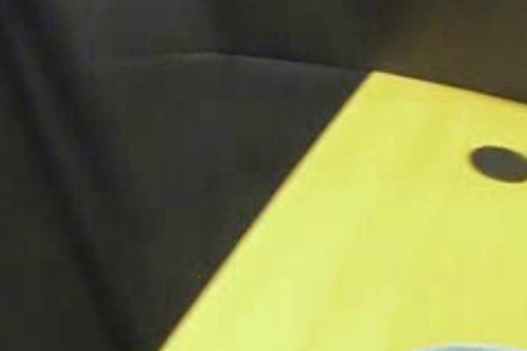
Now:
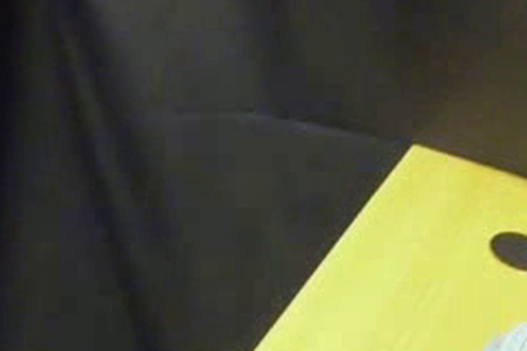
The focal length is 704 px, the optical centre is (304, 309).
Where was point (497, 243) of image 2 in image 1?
[477, 158]
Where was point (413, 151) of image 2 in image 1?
[373, 77]
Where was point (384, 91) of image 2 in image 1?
[338, 18]
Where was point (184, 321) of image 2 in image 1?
[142, 287]
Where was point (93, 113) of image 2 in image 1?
[27, 65]
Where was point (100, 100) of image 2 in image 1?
[33, 50]
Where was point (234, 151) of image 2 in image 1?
[181, 94]
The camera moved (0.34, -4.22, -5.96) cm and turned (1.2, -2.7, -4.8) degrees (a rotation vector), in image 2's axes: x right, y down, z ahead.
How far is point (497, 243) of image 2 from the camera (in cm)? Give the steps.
Same point in image 1: (477, 158)
Lens distortion: too large to triangulate
Depth by eye ≈ 57.6 cm
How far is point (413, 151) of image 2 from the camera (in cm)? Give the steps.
Same point in image 1: (373, 77)
Lens distortion: too large to triangulate
Depth by eye ≈ 67.1 cm
